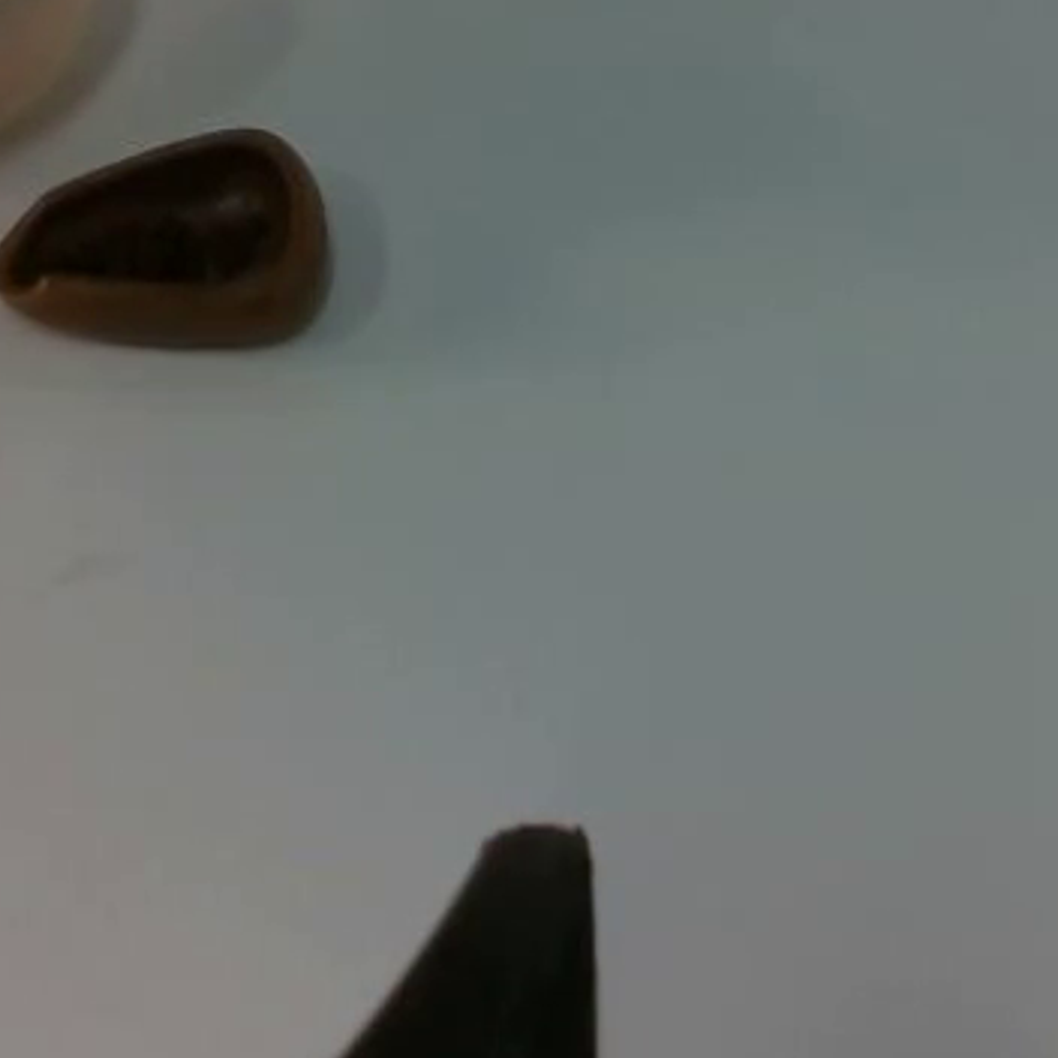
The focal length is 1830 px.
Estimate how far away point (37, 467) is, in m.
0.505
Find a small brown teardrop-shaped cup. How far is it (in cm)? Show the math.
Location: (187, 244)
Opposite edges: (4, 238), (326, 238)
Size in pixels = 326 - 4 = 322 px
Physical size ≈ 9.0 cm
Depth = focal length × physical size / size in pixels = 1830 × 9.0 / 322 = 51.1 cm
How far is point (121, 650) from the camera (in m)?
0.465
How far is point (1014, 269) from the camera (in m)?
0.547
